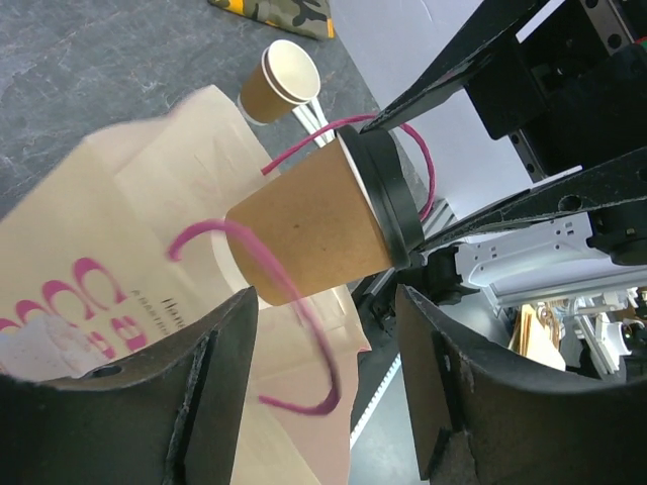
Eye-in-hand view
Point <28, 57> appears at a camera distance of 42 centimeters.
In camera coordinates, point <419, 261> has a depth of 77 centimeters.
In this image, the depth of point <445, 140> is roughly 85 centimeters.
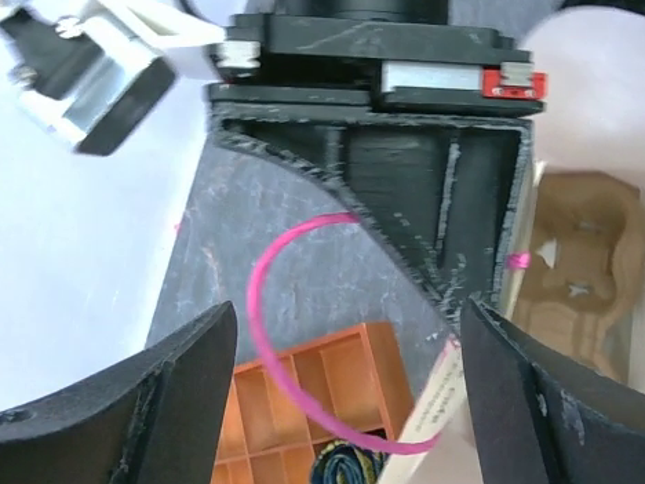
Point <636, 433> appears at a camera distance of 6 centimeters.
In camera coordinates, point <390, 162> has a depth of 18 centimeters.
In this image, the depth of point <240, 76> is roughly 16 centimeters.
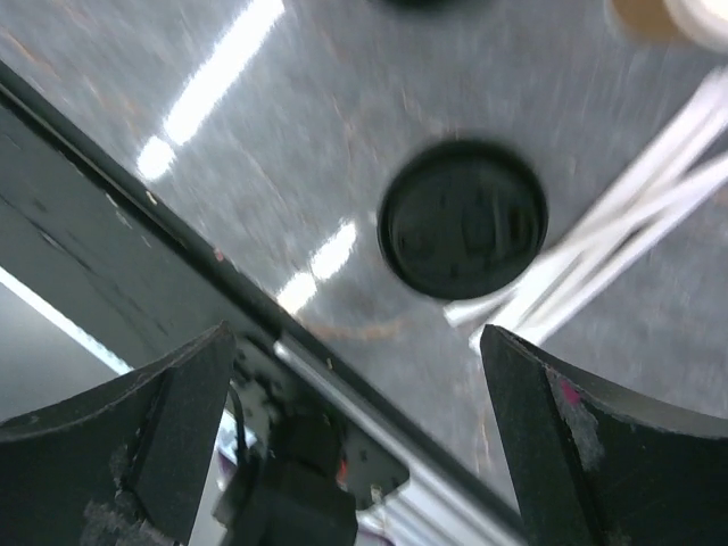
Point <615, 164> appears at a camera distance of 30 centimeters.
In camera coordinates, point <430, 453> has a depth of 41 centimeters.
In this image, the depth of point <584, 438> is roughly 8 centimeters.
